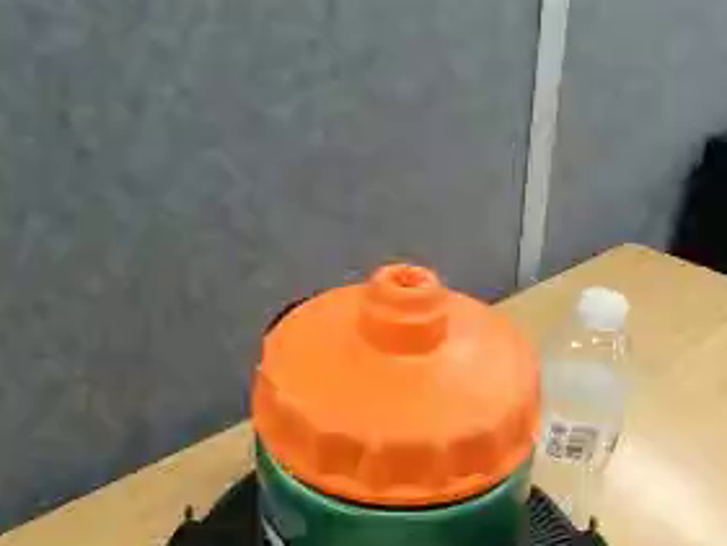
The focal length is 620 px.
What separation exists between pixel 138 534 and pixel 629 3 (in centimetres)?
73.2

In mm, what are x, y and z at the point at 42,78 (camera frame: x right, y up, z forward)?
(-201, 118, 424)

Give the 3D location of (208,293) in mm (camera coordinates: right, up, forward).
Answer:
(-133, -20, 540)

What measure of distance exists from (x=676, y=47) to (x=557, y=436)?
0.64 metres

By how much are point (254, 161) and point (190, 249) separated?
88mm

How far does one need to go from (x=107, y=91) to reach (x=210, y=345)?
0.22m

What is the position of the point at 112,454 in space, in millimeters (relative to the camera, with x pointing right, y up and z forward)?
(-222, -160, 531)

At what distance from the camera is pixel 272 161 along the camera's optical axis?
1.763ft

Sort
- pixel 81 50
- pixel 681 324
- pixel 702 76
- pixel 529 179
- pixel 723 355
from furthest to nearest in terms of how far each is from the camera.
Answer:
1. pixel 702 76
2. pixel 529 179
3. pixel 681 324
4. pixel 723 355
5. pixel 81 50

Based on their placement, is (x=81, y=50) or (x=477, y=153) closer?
(x=81, y=50)

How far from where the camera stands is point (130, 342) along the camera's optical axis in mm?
511

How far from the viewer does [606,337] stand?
35.1 cm

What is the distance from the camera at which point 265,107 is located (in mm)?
519

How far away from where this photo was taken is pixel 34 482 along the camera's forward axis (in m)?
0.50

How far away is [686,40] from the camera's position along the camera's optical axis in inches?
32.29

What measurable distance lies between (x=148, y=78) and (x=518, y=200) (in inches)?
16.96

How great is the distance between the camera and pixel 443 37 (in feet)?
1.96

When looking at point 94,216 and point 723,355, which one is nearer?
point 94,216

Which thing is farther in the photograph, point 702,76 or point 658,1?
point 702,76

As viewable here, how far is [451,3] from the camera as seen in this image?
1.940 ft

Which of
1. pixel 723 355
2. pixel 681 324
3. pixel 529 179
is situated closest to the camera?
pixel 723 355

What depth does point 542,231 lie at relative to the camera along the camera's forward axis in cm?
78.4

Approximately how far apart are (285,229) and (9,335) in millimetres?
233
